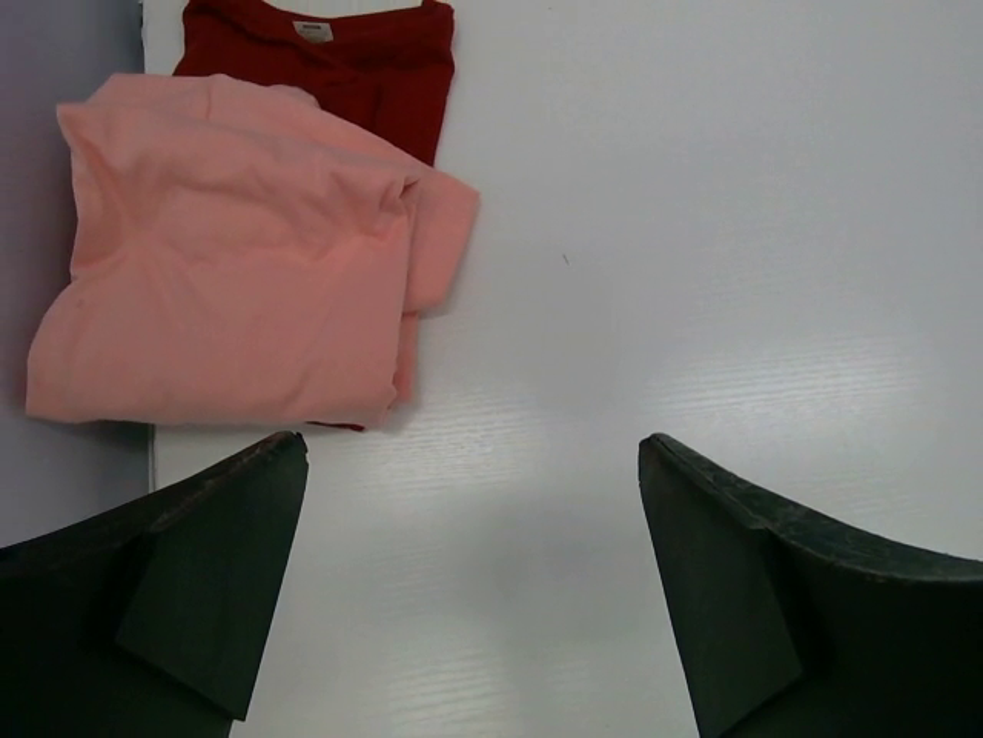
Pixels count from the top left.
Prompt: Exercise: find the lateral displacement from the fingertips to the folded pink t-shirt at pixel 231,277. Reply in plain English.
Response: Compared with the fingertips, the folded pink t-shirt at pixel 231,277 sits off to the side by 0.143 m to the left.

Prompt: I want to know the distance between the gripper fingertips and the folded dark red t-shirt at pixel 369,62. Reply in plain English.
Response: Distance from the claw tips to the folded dark red t-shirt at pixel 369,62 is estimated at 0.369 m.

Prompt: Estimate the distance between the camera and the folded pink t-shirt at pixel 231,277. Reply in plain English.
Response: The folded pink t-shirt at pixel 231,277 appears at a camera distance of 0.338 m.

